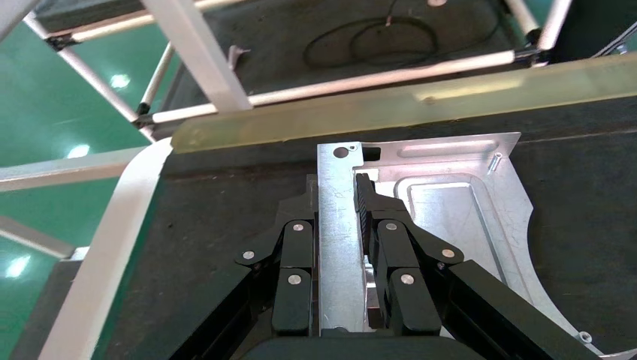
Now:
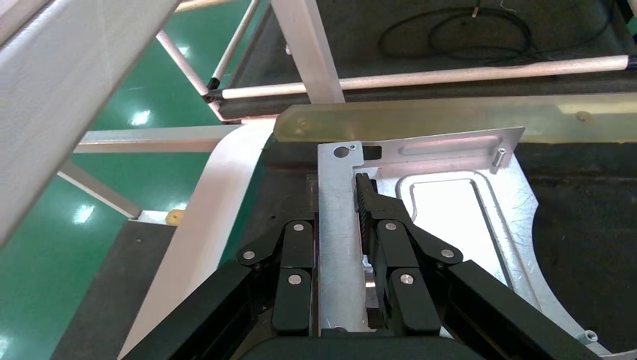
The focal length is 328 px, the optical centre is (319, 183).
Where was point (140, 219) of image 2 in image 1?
[73, 258]
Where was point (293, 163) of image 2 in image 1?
[188, 173]
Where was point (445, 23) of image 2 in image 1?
[363, 33]
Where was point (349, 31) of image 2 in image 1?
[275, 47]
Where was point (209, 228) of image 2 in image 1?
[120, 247]
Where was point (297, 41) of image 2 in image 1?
[190, 58]
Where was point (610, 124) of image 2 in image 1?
[450, 105]
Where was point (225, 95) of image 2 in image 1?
[156, 119]
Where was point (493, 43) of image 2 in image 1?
[405, 47]
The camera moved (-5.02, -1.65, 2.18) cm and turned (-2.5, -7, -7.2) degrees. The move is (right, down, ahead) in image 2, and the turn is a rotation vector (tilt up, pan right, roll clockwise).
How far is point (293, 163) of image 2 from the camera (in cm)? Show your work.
Same point in image 1: (188, 173)
Lens distortion: small
Without the rotation = (188, 173) rotated by (2.5, 7, 7.2) degrees = (235, 146)
Shift in x = 235 − 293 = -58 px
Pixels from centre = 235 − 319 = -84 px
Depth = (focal length × move right − pixels from centre × move ahead) ÷ shift = (328 × (-5.02) − (-84) × 2.18) ÷ (-58) = (-1646.56 − (-183.12)) ÷ (-58) = -1463.44 ÷ (-58) = 25.2 cm
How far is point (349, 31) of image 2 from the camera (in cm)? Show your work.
Same point in image 1: (275, 47)
Lens distortion: small
Without the rotation = (275, 47) rotated by (2.5, 7, 7.2) degrees = (333, 29)
Shift in x = 333 − 349 = -16 px
Pixels from centre = 333 − 319 = 14 px
Depth = (focal length × move right − pixels from centre × move ahead) ÷ shift = (328 × (-5.02) − 14 × 2.18) ÷ (-16) = (-1646.56 − 30.52) ÷ (-16) = -1677.08 ÷ (-16) = 104.8 cm
